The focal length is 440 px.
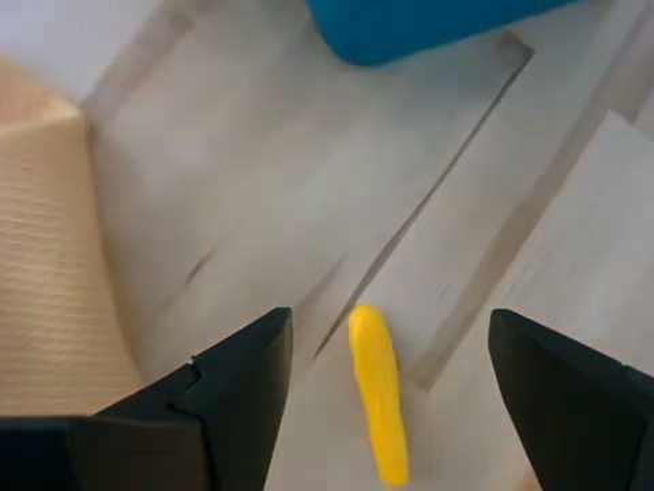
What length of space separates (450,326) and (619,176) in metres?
0.111

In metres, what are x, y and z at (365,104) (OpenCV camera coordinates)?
(0.019, -0.066, 0.206)

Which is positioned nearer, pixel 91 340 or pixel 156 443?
pixel 156 443

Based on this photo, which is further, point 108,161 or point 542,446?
point 108,161

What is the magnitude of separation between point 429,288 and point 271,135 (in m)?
0.100

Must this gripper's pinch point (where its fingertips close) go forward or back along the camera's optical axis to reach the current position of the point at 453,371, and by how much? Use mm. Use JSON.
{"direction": "forward", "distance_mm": 81}

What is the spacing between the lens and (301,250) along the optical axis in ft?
0.645

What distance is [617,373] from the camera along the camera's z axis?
0.224 feet

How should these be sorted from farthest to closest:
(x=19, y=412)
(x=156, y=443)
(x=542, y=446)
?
(x=19, y=412) > (x=542, y=446) > (x=156, y=443)

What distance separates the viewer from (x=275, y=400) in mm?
90

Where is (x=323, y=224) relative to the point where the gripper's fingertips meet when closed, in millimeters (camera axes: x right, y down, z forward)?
(-18, -30, 90)

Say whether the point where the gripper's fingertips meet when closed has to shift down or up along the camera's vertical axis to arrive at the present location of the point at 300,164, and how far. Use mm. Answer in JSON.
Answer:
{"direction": "up", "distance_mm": 57}

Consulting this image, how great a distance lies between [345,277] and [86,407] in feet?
0.374

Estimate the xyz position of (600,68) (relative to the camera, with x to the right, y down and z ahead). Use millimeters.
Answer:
(138, -89, 214)

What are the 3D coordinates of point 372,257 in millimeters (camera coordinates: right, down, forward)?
(21, 5, 197)

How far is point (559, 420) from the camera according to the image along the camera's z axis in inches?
2.90

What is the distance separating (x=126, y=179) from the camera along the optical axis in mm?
197

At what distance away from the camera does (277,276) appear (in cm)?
19.5

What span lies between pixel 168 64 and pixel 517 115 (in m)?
0.166

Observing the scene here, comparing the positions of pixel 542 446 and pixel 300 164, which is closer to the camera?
pixel 542 446

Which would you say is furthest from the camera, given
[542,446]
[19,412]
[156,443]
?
[19,412]

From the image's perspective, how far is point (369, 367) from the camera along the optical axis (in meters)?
0.181

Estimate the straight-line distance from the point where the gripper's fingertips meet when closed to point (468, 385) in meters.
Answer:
0.101

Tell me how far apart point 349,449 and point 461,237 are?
0.344ft

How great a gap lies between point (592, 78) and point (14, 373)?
28.5 cm

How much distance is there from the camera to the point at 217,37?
0.208 meters

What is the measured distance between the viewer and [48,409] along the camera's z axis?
0.170m
